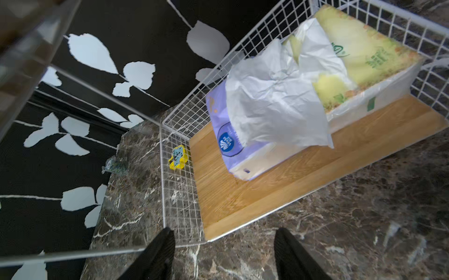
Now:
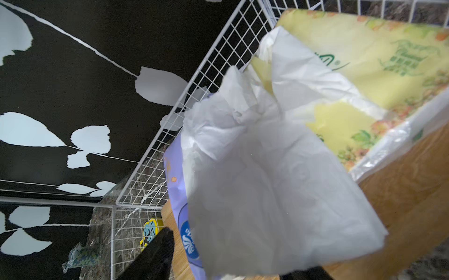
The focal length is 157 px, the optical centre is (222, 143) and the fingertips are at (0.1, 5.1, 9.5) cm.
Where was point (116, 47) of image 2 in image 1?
out of view
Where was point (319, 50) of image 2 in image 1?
[335, 42]
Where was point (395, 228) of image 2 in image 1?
[343, 159]
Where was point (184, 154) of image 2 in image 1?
[228, 94]
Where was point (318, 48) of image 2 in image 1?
[334, 40]
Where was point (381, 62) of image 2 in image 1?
[366, 58]
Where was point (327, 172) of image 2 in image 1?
[315, 110]
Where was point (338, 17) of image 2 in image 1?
[354, 21]
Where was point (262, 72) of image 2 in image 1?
[295, 47]
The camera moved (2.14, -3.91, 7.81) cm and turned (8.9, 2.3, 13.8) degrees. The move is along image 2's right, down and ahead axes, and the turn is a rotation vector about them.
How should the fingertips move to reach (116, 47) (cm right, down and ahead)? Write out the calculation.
Same point in image 1: out of view, so can't triangulate
Estimated depth ≈ 21.4 cm
Right of the camera ≈ -14.5 cm
Down from the camera ≈ -12.4 cm
Offset = (right, down, depth) − fingertips = (-14.5, -12.4, 21.4) − (0.1, 5.1, 9.5) = (-14.6, -17.5, 11.9) cm
Would the fingertips close on that exact spot? no
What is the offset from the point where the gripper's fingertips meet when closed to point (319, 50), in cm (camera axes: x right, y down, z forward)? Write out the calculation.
Same point in image 1: (335, 42)
Lens distortion: small, but non-square pixels can throw off triangulation
Estimated depth ≈ 10.5 cm
Right of the camera ≈ 6.5 cm
Down from the camera ≈ -5.8 cm
Offset = (right, down, depth) − fingertips = (6.5, -5.8, 10.5) − (0.1, 5.1, 9.5) = (6.4, -10.9, 1.0) cm
Would the fingertips close on that exact spot? no
